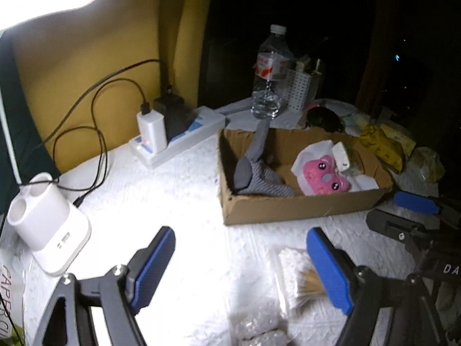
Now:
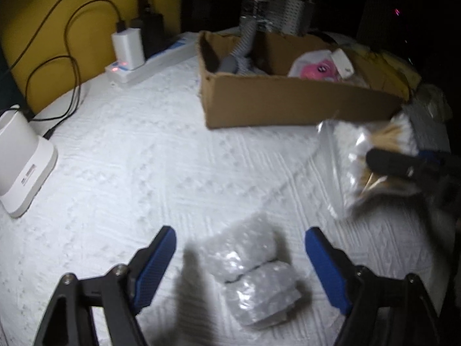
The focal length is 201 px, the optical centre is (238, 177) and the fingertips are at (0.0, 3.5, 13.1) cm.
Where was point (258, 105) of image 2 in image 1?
[266, 212]
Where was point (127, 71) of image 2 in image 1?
[152, 154]
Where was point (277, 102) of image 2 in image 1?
[281, 210]
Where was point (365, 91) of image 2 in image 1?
[355, 193]
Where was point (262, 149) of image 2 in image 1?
[268, 244]
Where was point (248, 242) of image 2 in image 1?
[261, 318]
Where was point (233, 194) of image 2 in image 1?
[245, 282]
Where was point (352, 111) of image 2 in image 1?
[343, 206]
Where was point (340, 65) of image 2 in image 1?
[338, 158]
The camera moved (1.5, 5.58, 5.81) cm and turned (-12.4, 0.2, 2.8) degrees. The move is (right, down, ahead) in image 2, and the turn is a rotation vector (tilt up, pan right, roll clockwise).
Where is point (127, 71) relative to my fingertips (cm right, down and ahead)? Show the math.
Match in image 1: (152, 154)
Lens distortion: too large to triangulate
Depth ≈ 22.1 cm
Right of the camera ≈ -15.6 cm
Down from the camera ≈ -14.9 cm
From the fingertips = (right, down, depth) - fingertips = (-15.6, -14.9, 22.1) - (0.0, 3.5, 13.1) = (-15.6, -18.4, 9.0) cm
Between the fingers? no
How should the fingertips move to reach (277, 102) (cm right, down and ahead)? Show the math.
Match in image 1: (281, 210)
Lens distortion: too large to triangulate
Depth ≈ 17.6 cm
Right of the camera ≈ 3.6 cm
Down from the camera ≈ -7.0 cm
From the fingertips = (right, down, depth) - fingertips = (3.6, -7.0, 17.6) - (0.0, 3.5, 13.1) = (3.6, -10.5, 4.5) cm
Between the fingers? no
